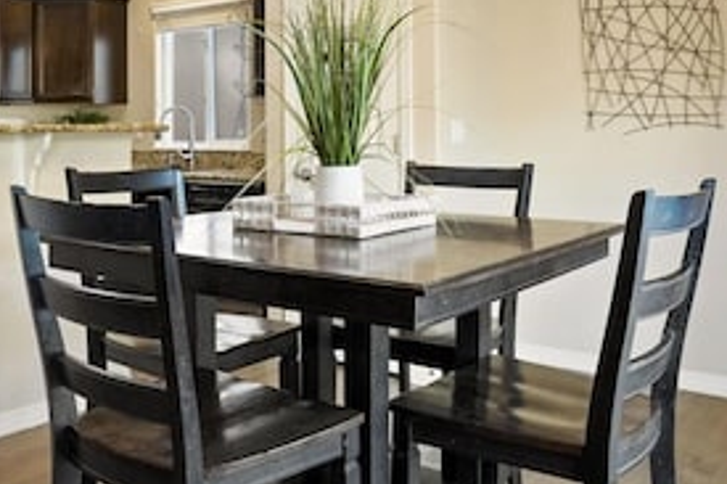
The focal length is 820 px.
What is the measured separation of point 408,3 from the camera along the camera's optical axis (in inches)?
145

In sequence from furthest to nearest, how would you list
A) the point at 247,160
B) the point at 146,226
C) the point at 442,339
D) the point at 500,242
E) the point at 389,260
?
1. the point at 247,160
2. the point at 442,339
3. the point at 500,242
4. the point at 389,260
5. the point at 146,226

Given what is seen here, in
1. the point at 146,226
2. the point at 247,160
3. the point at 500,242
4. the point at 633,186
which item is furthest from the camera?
the point at 247,160

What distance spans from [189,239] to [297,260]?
0.37 meters

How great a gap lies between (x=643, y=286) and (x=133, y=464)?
942 millimetres

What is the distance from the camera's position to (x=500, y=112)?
4258mm

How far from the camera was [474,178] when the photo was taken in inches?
105

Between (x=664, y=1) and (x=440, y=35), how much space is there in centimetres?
104

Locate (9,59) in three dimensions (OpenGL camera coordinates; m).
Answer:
(-2.48, 1.27, -5.40)

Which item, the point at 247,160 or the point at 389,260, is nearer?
the point at 389,260

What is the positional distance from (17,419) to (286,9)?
2.28 meters

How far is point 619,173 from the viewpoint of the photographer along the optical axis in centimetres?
404

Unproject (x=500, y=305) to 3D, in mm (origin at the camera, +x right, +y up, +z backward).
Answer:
(419, -184, -2710)

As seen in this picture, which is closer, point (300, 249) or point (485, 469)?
point (300, 249)

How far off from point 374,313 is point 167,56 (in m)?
4.83

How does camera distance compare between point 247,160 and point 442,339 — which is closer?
point 442,339

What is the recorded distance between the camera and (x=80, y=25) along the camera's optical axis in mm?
5554

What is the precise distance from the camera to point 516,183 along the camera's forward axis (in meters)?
2.58

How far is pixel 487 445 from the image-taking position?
1.68 m

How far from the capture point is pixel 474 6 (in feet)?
13.1

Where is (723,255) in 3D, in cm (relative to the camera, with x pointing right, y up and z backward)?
(155, -3, -387)

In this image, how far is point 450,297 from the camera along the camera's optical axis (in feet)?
4.72

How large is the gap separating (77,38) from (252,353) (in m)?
4.04
